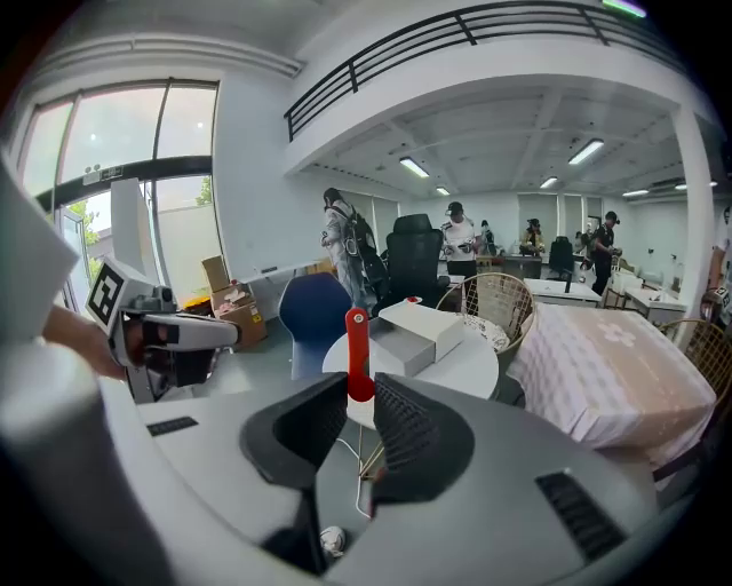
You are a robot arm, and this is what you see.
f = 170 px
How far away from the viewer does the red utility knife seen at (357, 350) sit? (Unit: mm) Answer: 106mm
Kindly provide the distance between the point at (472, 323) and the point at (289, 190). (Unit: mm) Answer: 3326mm
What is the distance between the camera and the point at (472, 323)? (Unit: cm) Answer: 87.8cm
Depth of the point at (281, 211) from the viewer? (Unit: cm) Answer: 265.5cm
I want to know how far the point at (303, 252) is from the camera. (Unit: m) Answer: 3.083m
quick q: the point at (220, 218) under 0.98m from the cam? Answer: no
